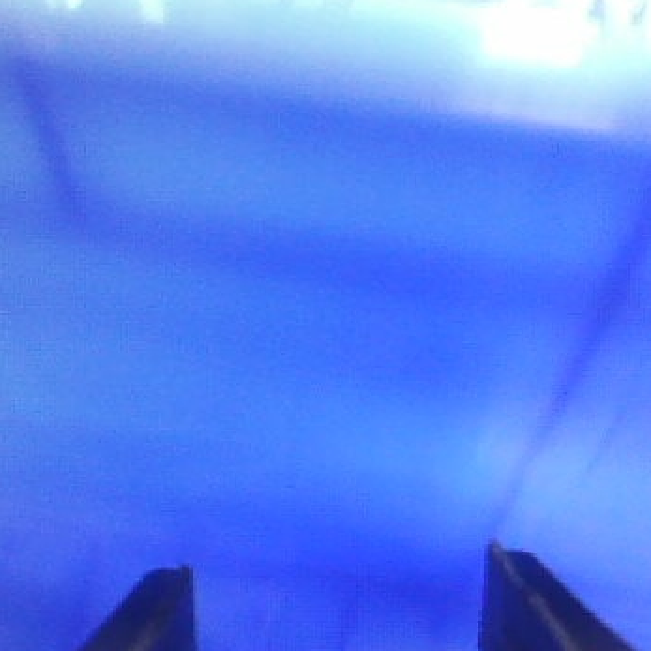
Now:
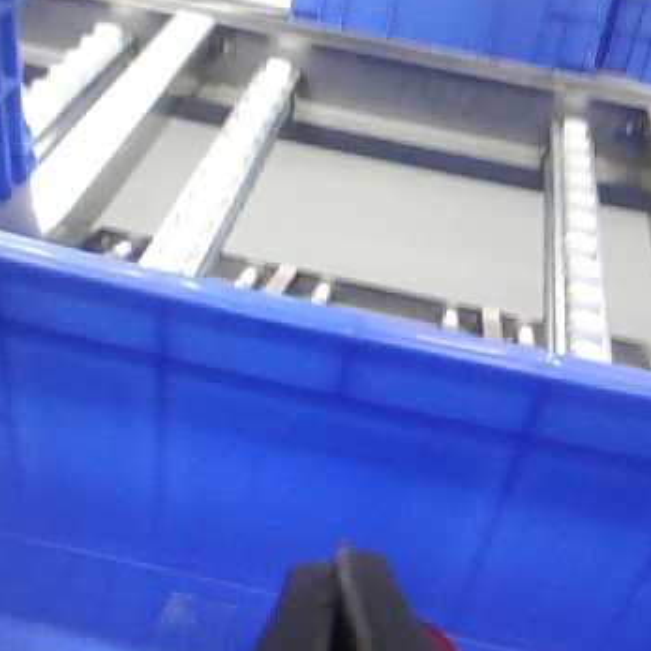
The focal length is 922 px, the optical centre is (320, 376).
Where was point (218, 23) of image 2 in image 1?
out of view
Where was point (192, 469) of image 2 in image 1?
out of view
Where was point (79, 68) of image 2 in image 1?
out of view
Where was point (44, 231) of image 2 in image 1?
out of view
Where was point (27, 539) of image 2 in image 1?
out of view
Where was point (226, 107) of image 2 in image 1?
out of view
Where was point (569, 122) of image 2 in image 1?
out of view
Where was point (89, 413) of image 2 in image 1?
out of view
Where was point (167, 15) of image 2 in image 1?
out of view
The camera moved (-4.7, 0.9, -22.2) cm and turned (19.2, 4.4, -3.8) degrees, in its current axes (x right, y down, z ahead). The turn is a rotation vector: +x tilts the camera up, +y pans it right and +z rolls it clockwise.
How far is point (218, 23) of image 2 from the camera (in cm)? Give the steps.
Match in image 1: out of view, so can't triangulate
Depth ~ 95.3 cm
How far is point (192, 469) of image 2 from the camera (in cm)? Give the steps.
Match in image 1: out of view, so can't triangulate
Depth ~ 37.9 cm
